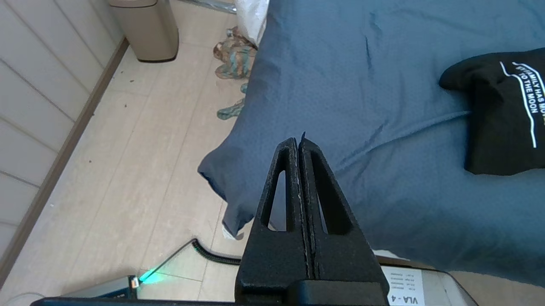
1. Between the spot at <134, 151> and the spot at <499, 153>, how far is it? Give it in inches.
43.2 inches
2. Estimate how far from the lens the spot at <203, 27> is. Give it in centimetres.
131.3 centimetres
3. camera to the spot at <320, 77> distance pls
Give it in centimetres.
44.5 centimetres
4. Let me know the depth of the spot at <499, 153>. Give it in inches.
15.7 inches
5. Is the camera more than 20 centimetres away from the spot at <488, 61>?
yes
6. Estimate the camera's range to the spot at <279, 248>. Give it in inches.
3.0 inches
